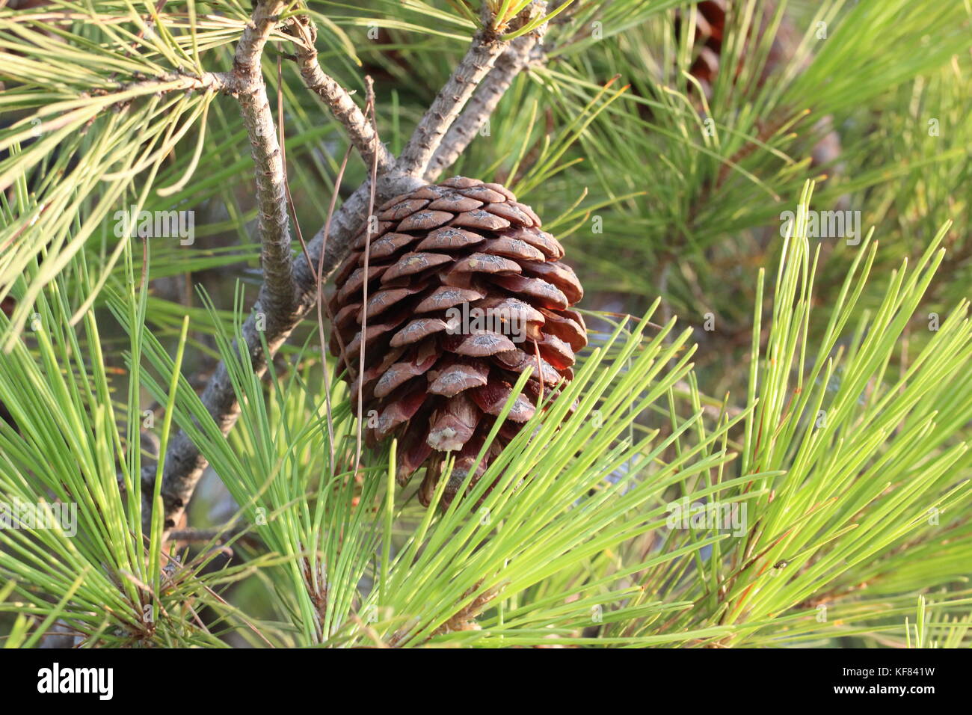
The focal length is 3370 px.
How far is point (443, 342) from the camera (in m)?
0.831
